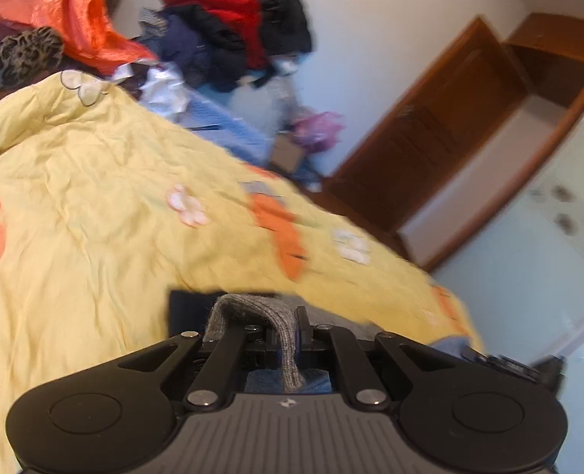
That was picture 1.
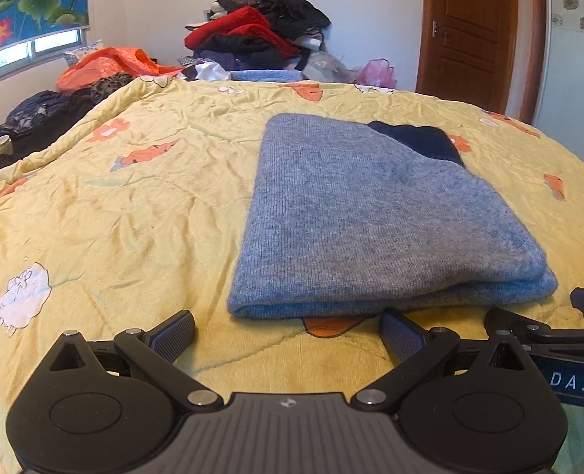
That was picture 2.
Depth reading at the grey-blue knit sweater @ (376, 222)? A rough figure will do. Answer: 177 millimetres
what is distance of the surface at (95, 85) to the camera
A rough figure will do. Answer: 571 millimetres
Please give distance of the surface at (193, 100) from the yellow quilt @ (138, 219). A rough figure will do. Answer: 383 millimetres
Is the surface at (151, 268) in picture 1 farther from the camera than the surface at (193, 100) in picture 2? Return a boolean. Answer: false
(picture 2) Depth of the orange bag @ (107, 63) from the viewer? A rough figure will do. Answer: 681 millimetres
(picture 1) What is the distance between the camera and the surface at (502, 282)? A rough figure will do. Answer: 1063 millimetres
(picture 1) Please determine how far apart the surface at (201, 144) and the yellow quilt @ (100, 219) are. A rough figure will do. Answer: 266 millimetres
